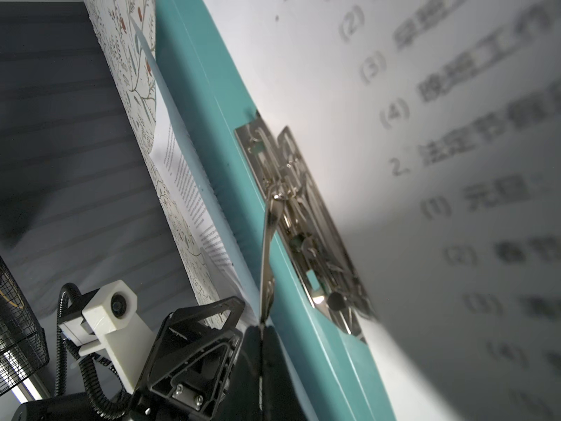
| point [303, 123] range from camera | 76mm |
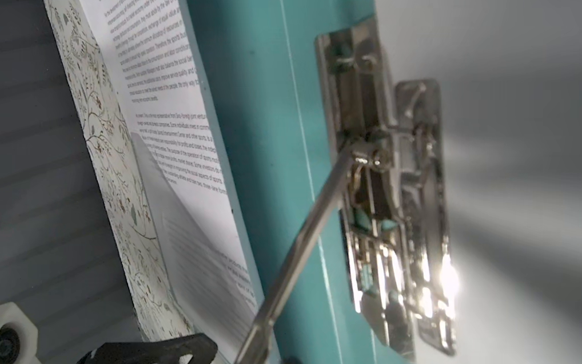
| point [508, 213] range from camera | 90mm |
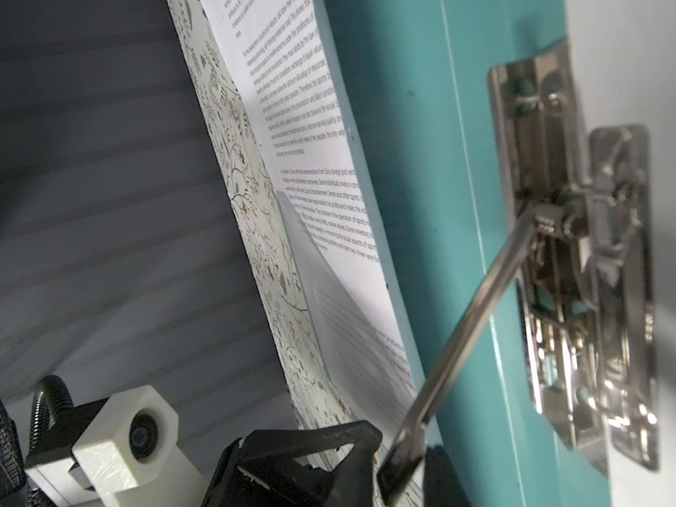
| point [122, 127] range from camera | 545mm |
